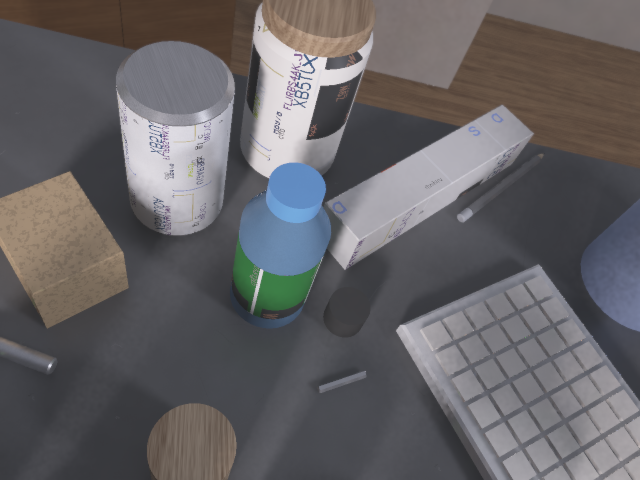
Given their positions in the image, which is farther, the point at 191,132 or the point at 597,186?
the point at 597,186

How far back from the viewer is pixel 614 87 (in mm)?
2120

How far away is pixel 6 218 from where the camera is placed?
0.357 meters

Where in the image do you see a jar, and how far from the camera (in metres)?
(303, 80), 0.375 metres

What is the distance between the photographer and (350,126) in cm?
51.6

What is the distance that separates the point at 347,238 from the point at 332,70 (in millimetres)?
113

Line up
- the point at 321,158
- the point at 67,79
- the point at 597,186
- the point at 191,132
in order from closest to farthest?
1. the point at 191,132
2. the point at 321,158
3. the point at 67,79
4. the point at 597,186

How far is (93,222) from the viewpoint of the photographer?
1.202 ft

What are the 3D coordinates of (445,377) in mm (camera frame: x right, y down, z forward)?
(82, 90, 395)

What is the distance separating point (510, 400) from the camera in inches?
15.43

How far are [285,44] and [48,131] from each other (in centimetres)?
20.7

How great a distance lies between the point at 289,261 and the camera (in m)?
0.330

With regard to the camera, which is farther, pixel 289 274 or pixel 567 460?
pixel 567 460

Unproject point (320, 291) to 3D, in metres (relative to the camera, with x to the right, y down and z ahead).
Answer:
(0.000, 0.036, 0.426)

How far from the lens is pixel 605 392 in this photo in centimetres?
40.9

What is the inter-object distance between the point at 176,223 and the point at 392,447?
0.203 meters

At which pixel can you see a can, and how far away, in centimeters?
(175, 134), 33.4 centimeters

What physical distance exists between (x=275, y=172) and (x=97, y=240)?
124 mm

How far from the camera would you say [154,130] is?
332 millimetres
